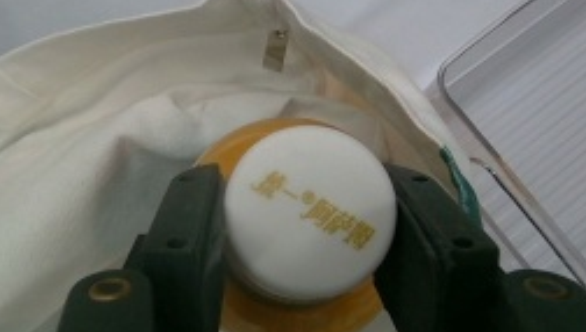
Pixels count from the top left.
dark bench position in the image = not visible
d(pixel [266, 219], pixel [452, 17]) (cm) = 23.1
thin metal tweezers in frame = no
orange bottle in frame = yes
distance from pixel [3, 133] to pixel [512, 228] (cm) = 24.2
